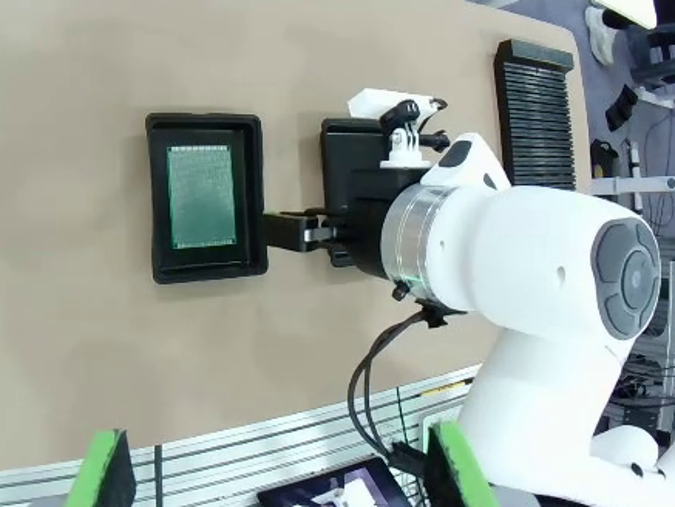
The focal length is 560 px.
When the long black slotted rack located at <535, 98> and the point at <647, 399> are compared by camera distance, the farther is the point at <647, 399>.
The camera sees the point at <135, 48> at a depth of 23 inches.
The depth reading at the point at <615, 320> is 12 inches.
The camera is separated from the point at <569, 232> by 12 inches.
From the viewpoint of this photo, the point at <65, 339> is 22 inches away.
